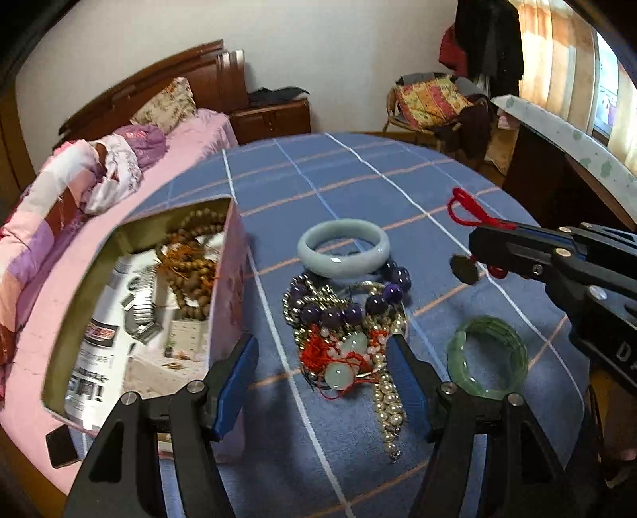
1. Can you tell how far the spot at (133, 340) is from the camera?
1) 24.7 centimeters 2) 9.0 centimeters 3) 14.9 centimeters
3
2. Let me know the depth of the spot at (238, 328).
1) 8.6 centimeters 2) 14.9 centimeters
2
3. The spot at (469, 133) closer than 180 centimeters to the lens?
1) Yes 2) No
1
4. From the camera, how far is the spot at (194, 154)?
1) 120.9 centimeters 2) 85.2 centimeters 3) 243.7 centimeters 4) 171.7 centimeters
2
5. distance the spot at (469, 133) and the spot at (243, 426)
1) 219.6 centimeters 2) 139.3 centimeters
2
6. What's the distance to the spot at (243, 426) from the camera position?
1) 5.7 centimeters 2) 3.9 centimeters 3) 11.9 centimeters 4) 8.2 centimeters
3
